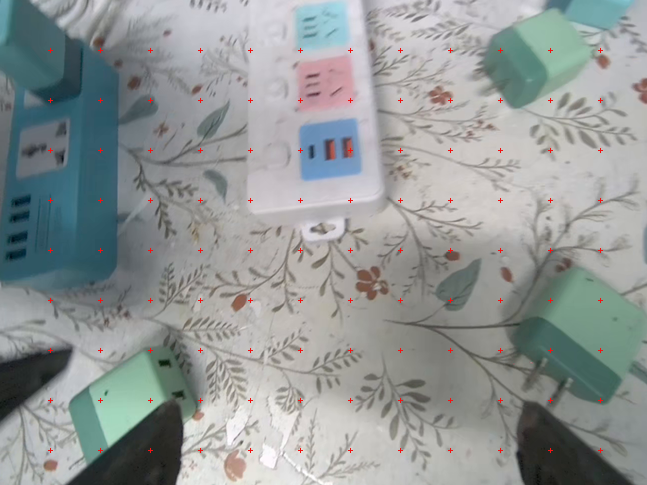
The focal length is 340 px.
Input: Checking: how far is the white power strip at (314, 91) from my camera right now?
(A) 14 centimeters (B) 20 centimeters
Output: (B)
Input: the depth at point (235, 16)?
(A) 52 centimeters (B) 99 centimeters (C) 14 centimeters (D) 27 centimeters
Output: (D)
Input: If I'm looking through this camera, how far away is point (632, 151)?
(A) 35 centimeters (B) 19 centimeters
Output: (B)
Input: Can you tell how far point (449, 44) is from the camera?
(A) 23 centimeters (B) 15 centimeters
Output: (A)
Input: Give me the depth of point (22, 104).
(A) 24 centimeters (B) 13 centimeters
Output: (A)
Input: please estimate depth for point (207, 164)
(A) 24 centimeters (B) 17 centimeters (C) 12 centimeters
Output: (A)
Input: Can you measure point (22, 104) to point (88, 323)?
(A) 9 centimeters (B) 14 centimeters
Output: (B)
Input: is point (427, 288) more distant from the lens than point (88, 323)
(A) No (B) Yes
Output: (A)
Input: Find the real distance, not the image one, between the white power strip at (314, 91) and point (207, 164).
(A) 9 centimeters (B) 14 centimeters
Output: (A)
